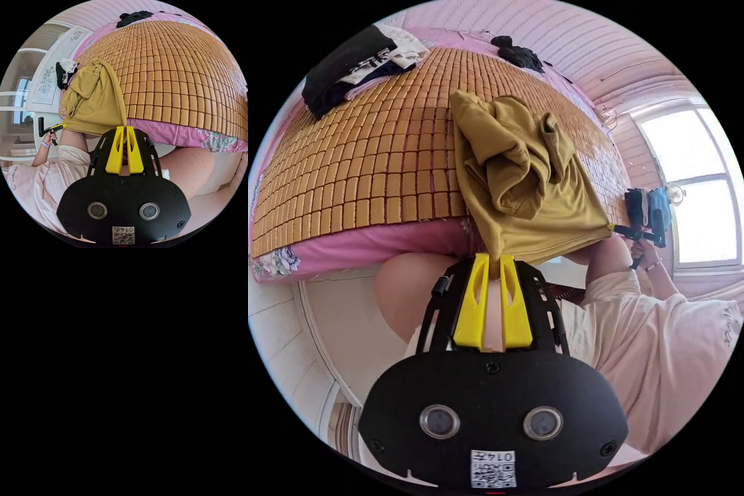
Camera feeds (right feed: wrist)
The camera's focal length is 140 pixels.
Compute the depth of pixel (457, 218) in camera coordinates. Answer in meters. Around 0.233 m.
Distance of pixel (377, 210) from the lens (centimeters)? Around 17.0 cm.
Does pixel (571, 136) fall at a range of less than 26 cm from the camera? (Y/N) N.
